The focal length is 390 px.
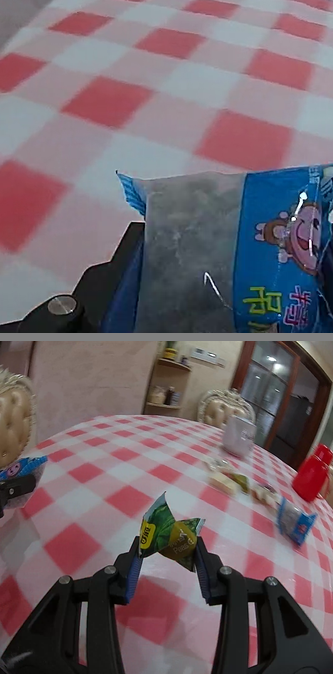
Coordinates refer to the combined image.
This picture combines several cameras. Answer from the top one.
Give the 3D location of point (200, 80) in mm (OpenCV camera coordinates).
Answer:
(27, -69, 306)

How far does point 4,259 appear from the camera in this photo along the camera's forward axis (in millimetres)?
185

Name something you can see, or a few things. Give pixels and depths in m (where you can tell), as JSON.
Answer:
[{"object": "checked tablecloth", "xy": [237, 50], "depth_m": 0.347}, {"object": "blue-and-clear snack packet", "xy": [231, 263]}]

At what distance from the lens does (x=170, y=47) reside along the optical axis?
1.141 ft

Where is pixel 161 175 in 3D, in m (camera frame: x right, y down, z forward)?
(-0.003, 0.006, 0.229)

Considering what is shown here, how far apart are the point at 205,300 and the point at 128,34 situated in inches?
12.72

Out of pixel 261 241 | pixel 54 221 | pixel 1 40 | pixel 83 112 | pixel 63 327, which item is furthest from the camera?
pixel 1 40

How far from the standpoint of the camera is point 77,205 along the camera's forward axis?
0.693ft

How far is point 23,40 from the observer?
1.186 feet

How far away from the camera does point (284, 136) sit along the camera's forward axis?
0.840 ft

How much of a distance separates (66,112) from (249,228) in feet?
0.674

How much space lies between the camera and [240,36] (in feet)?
1.217

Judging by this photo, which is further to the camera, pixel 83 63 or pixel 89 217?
pixel 83 63

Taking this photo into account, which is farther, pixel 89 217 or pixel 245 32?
pixel 245 32

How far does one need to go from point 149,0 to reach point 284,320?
0.429 meters

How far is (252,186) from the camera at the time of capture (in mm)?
106

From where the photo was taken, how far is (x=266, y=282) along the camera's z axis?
0.297ft

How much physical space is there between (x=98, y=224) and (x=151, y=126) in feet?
0.286
